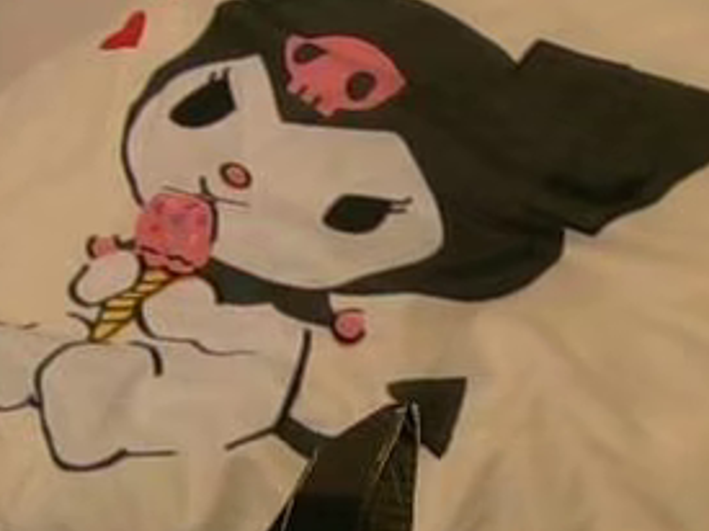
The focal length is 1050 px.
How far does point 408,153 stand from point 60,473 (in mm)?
131

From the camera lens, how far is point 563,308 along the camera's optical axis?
27.3 centimetres

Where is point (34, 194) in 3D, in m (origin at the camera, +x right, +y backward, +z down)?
(-0.098, -0.351, -0.021)

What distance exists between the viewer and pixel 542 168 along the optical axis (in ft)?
1.012

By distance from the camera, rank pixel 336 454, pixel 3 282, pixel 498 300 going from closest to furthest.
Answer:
pixel 336 454 → pixel 498 300 → pixel 3 282

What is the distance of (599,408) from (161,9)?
23.1cm

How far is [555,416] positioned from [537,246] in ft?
0.196

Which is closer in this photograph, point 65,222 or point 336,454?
point 336,454

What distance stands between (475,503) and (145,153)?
16.3cm

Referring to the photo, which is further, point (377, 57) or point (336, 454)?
point (377, 57)

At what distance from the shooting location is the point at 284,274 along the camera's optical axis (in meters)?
0.296

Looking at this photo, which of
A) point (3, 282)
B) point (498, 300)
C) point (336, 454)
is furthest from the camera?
point (3, 282)

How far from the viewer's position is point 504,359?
0.263 metres

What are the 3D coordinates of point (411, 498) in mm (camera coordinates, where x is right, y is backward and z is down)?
(6, -110, 25)

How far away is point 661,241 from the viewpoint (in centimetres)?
28.6

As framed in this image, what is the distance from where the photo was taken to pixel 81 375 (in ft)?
0.941

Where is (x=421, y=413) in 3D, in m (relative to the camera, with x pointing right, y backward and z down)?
(0.017, -0.255, 0.036)

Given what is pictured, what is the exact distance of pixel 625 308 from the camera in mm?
271

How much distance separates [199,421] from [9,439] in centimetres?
5.0

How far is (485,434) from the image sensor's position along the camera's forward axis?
25.0 cm

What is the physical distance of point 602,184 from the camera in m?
0.303

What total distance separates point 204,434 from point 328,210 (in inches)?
3.13

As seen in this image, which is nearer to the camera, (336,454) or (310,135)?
(336,454)
